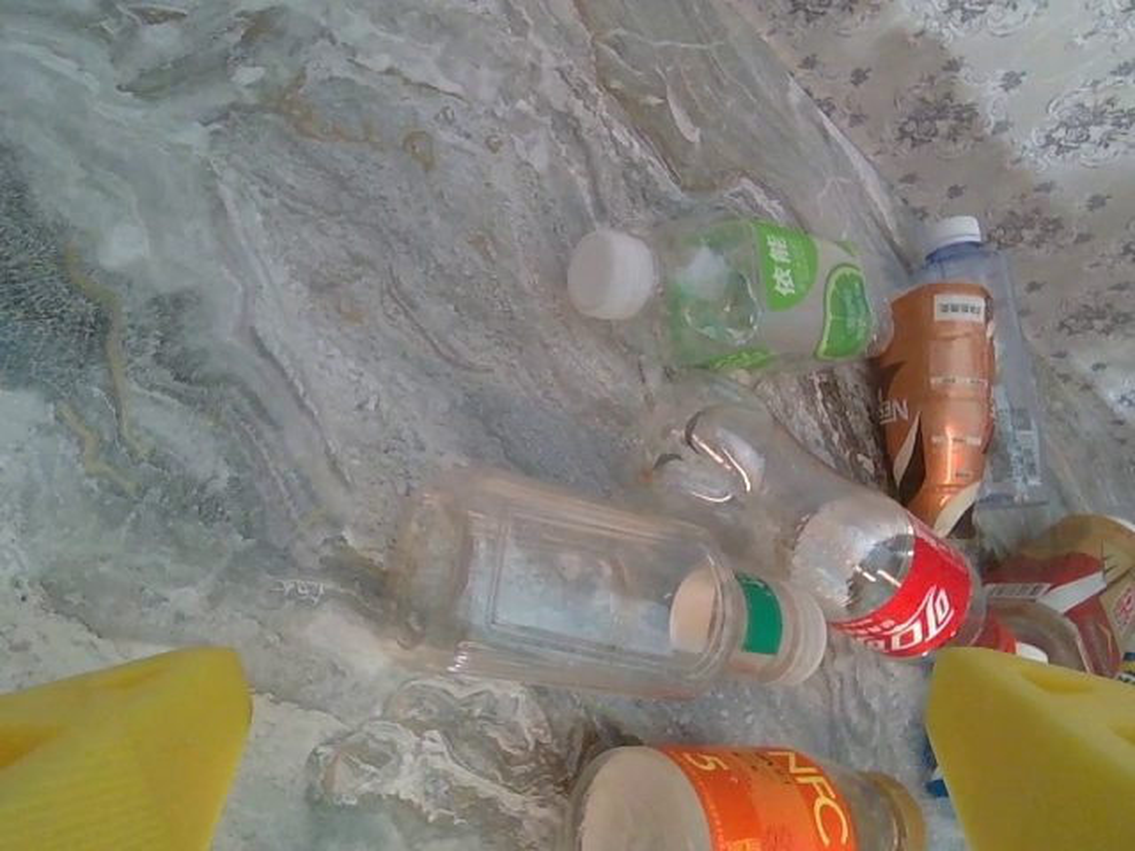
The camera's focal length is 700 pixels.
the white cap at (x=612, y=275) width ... 3.5 centimetres
